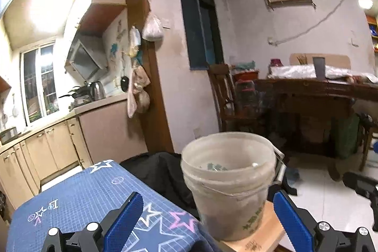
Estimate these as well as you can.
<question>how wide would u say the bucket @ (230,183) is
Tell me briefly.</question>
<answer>Edge to edge, the bucket @ (230,183) spans 0.201 metres.</answer>
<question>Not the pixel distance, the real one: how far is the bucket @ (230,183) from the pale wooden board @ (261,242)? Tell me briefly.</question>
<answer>Going straight from the bucket @ (230,183) to the pale wooden board @ (261,242) covers 0.256 metres.</answer>
